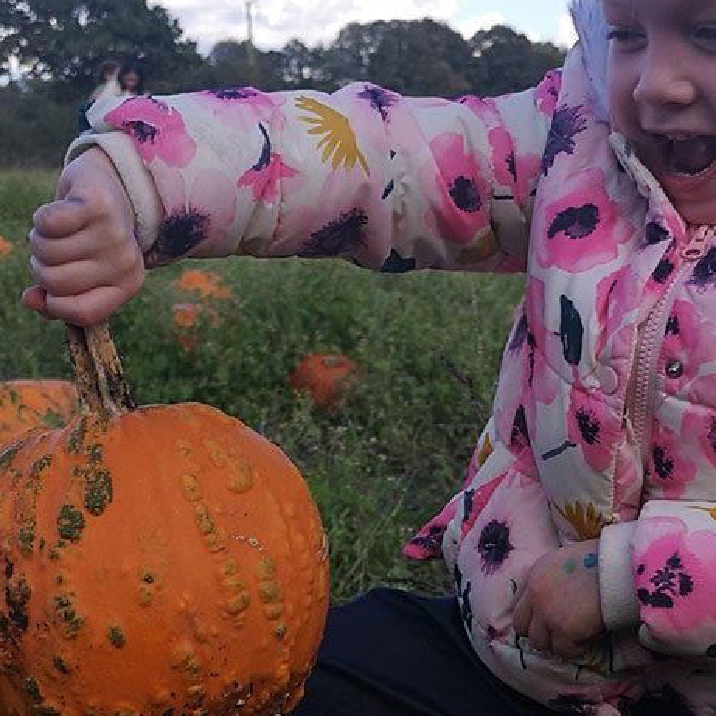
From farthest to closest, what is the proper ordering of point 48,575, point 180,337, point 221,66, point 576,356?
point 221,66 → point 180,337 → point 576,356 → point 48,575

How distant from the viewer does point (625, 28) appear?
1.61 metres

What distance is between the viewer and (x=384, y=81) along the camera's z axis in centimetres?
3077

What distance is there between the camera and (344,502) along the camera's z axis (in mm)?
2871

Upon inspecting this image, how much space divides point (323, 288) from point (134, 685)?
119 inches

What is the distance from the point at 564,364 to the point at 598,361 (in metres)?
0.06

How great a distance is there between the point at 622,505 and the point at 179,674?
614mm

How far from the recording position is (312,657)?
154cm

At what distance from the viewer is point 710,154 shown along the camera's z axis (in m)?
1.59

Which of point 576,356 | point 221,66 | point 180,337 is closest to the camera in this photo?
point 576,356

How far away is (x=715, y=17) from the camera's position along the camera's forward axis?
151 centimetres

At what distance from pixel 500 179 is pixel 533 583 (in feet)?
2.08

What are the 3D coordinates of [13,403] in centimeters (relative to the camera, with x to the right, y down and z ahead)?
(-87, 11, 320)

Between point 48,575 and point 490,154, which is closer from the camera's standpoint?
point 48,575

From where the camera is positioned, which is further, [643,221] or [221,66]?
[221,66]

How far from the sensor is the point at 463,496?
1.93 m

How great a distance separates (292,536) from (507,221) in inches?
28.4

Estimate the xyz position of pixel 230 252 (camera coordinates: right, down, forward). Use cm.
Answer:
(-18, -15, 181)

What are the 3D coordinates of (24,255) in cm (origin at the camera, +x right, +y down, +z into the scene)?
(-160, -49, 604)

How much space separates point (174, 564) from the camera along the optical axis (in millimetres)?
1371

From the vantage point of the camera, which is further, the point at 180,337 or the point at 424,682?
the point at 180,337

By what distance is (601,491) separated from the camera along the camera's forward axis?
1.62m

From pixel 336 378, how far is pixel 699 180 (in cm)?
236
